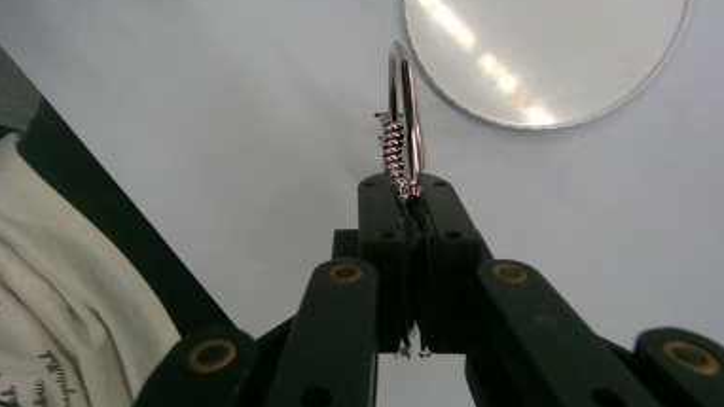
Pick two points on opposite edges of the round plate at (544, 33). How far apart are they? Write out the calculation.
Actual size: about 15.6 cm
Opposite edges: (412, 42), (673, 42)
Size in pixels = 673 - 412 = 261 px
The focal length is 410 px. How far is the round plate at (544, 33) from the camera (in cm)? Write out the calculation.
Depth = focal length * actual size / size in pixels = 410 * 15.6 / 261 = 24.5 cm
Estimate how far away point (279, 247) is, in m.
0.31
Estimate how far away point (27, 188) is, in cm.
40.0
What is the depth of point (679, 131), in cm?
25.8
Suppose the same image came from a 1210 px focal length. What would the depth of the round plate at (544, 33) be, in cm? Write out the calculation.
Depth = focal length * actual size / size in pixels = 1210 * 15.6 / 261 = 72.3 cm
